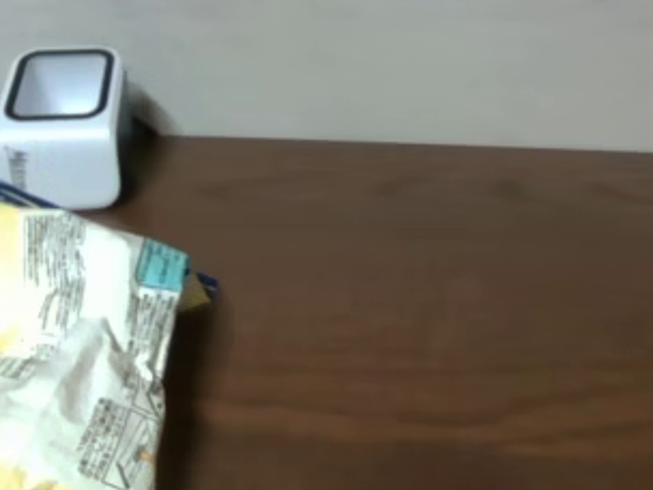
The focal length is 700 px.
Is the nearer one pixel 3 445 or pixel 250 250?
pixel 3 445

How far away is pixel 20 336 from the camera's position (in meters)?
0.313

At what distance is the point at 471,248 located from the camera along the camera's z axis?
18.19 inches

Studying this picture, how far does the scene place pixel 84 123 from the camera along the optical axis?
479mm

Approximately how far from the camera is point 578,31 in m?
0.549

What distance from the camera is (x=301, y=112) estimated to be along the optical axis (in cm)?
60.5

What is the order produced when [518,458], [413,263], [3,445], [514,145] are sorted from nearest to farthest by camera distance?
[3,445]
[518,458]
[413,263]
[514,145]

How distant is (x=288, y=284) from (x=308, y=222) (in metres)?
0.078

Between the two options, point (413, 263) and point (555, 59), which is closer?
point (413, 263)

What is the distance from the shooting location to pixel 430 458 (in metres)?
0.309

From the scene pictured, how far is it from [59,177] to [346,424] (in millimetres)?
283

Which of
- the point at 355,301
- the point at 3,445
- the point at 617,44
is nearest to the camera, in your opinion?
the point at 3,445

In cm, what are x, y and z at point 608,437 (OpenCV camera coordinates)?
(13.0, 8.9, 32.0)

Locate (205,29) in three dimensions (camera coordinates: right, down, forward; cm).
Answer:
(-10.0, -17.8, 57.3)

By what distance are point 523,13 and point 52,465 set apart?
0.471 meters

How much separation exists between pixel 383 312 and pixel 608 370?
12.3 cm

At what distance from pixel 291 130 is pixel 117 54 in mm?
160

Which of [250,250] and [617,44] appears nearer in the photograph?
[250,250]

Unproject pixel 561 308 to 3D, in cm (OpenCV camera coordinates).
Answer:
(13.7, 3.7, 40.5)

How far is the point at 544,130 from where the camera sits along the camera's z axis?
595 mm

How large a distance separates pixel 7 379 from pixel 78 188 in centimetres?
24.9

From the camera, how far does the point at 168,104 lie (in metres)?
0.612

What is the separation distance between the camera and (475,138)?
60.4cm
